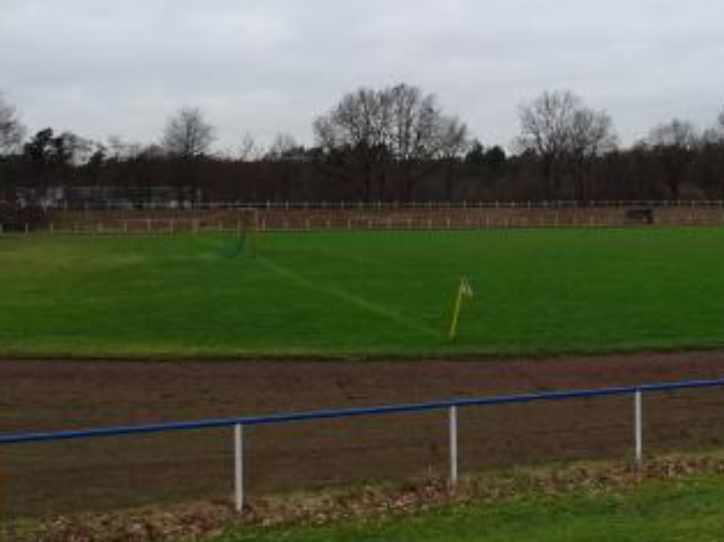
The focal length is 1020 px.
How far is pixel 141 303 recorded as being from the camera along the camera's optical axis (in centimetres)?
3653

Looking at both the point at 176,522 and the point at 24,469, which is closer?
the point at 176,522

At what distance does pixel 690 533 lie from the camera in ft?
32.4

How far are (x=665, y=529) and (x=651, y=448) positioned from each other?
209 inches

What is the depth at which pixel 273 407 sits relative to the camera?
19.7m

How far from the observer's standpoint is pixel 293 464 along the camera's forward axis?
14.9 m

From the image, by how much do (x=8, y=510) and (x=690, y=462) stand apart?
870cm

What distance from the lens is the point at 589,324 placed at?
29.9m

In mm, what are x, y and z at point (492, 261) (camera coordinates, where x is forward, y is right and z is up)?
(52563, 6748, 454)

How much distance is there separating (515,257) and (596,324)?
84.6 ft

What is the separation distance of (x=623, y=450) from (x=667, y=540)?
538cm

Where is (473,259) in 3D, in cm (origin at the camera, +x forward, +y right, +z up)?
(5457, 601, 60)

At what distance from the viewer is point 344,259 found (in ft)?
185

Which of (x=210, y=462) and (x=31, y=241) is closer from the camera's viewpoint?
(x=210, y=462)

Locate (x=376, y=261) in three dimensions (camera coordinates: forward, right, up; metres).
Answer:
(54.33, 0.84, 0.49)

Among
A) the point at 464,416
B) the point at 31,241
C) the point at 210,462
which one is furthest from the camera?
the point at 31,241

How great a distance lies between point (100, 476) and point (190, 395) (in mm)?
6612

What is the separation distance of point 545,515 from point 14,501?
267 inches

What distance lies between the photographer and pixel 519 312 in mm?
32449

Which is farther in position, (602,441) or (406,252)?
(406,252)

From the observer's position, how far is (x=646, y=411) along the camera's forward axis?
17949 millimetres

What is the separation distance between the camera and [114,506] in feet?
42.9

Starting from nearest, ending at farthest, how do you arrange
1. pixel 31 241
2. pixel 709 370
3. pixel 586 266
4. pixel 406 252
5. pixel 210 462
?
pixel 210 462 → pixel 709 370 → pixel 586 266 → pixel 406 252 → pixel 31 241
